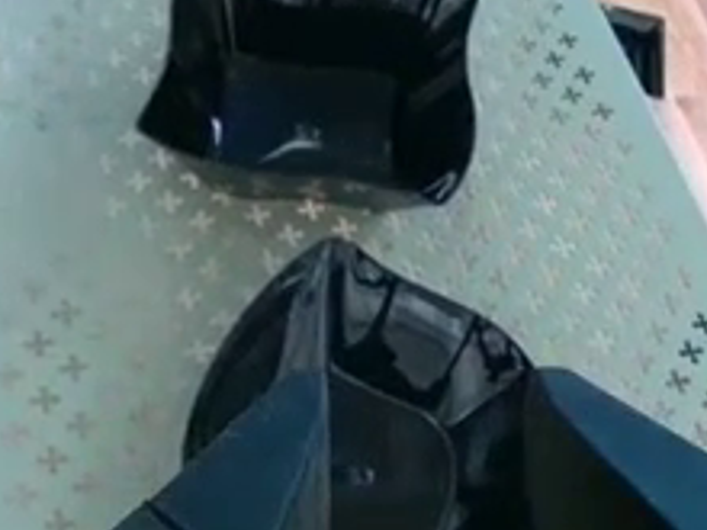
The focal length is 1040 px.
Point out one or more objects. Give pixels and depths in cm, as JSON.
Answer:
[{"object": "rounder plate", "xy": [406, 493], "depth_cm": 24.0}]

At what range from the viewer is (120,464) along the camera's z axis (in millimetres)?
253

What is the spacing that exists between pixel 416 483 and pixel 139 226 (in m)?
0.108

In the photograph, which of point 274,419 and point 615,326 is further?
point 615,326

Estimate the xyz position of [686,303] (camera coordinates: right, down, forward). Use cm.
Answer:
(9.7, 1.1, 30.7)

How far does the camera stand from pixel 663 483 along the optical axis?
0.080 meters

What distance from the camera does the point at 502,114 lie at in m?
0.337

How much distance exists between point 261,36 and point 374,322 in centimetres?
10.7

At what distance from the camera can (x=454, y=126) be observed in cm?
29.1

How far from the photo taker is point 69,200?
291mm

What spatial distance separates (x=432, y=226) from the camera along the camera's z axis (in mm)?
309

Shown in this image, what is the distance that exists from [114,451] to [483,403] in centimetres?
9.0

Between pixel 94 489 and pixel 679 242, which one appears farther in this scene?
pixel 679 242

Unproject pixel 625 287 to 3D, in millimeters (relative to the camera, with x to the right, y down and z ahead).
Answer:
(79, 7, 308)

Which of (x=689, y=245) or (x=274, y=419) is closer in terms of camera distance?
(x=274, y=419)

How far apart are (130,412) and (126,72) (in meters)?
0.113

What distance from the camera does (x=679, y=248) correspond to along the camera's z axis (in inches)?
12.52

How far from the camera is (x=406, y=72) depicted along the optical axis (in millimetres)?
322
